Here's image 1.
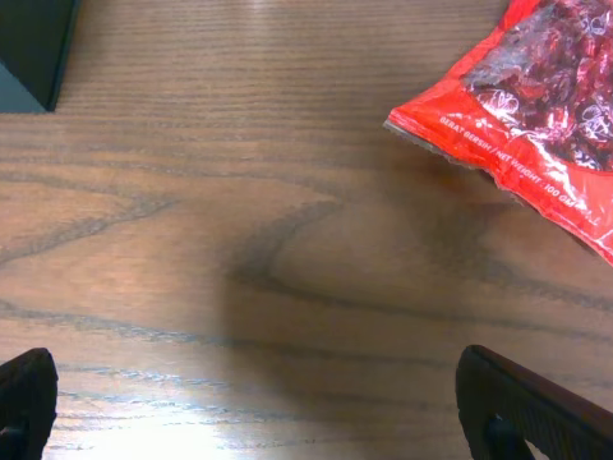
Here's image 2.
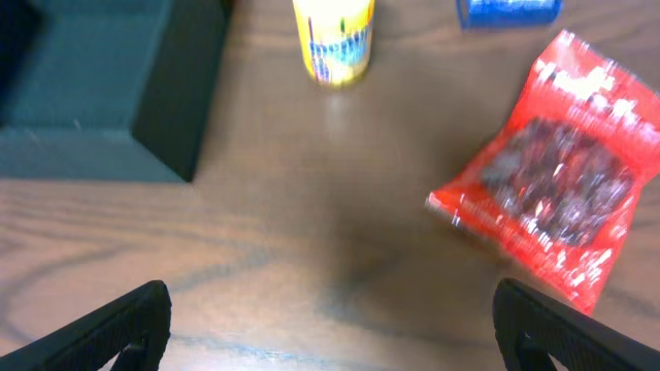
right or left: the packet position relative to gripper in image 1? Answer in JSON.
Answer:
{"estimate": "right"}
